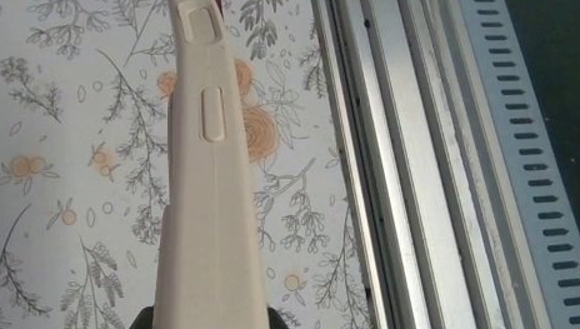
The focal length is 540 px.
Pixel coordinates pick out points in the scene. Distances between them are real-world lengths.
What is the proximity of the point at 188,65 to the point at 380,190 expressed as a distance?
0.268m

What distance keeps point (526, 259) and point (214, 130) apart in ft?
1.076

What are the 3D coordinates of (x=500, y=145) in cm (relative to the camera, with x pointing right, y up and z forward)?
(14.0, 1.3, 39.4)

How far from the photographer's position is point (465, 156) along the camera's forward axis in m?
0.383

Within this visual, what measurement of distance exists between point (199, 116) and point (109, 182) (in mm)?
233

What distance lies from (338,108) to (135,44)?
14.2cm

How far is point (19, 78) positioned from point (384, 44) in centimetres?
24.9

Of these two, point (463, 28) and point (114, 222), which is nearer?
point (114, 222)

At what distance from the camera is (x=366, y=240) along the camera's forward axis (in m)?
0.350

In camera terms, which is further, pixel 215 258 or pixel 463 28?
pixel 463 28

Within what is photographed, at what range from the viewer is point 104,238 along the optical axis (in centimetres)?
30.1

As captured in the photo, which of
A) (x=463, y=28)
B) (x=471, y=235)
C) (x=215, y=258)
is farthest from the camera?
(x=463, y=28)

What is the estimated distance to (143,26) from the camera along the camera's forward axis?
13.71 inches

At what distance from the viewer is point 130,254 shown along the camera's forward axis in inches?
11.95

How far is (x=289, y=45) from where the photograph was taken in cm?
37.7

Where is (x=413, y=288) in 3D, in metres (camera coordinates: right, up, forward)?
(0.072, -0.075, 0.347)

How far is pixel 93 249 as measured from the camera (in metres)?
0.298

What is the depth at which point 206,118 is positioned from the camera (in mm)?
97

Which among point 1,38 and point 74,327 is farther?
point 1,38

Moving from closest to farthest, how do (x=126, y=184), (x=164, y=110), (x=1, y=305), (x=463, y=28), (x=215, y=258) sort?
(x=215, y=258) → (x=1, y=305) → (x=126, y=184) → (x=164, y=110) → (x=463, y=28)

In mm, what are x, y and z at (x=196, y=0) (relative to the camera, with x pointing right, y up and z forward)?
(-24, 42, 135)

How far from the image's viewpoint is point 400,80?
1.281 feet

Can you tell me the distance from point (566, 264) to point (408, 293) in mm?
112
